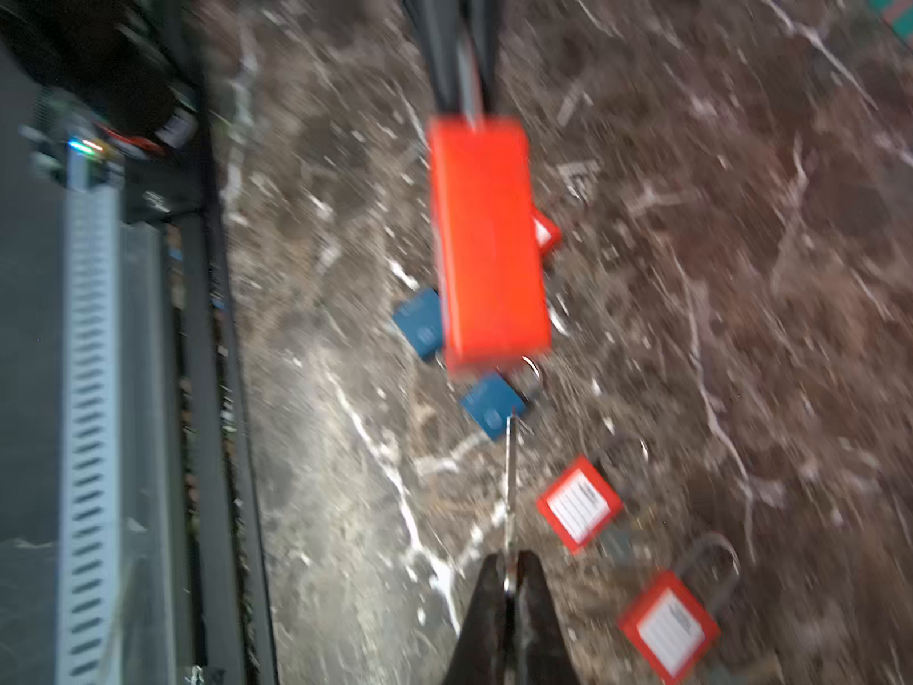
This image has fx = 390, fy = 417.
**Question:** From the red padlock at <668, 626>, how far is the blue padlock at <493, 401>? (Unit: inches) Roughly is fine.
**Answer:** Approximately 7 inches.

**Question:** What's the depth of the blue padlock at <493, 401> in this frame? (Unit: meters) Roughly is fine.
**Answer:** Depth: 0.28 meters.

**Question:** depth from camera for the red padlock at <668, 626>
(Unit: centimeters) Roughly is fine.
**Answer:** It's 23 centimeters away.

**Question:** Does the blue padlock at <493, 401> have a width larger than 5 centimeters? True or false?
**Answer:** False.

